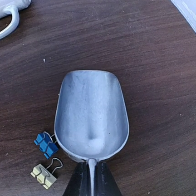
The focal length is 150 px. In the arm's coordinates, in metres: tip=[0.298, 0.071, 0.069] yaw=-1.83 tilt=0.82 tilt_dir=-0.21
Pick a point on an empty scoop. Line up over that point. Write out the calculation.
Empty scoop: pixel (91, 114)
Where the gripper would land: (92, 168)
Gap right in the picture ≈ -0.001 m
Gap up in the picture ≈ 0.042 m
Picture right, in the arm's axes = (cos(yaw), sin(yaw)) = (cos(-1.83), sin(-1.83)) = (-0.256, -0.967)
Picture up, in the arm's axes = (-sin(yaw), cos(yaw)) = (0.967, -0.256)
Move = gap right · picture right + gap up · picture up = -0.001 · (-0.256, -0.967) + 0.042 · (0.967, -0.256) = (0.041, -0.010) m
New position = tip + move = (0.298, 0.071) + (0.041, -0.010) = (0.339, 0.061) m
Length of the move = √(0.041² + (-0.010)²) = 0.042 m
Already lined up (within 0.02 m)? 0.042 ≥ 0.02, so no
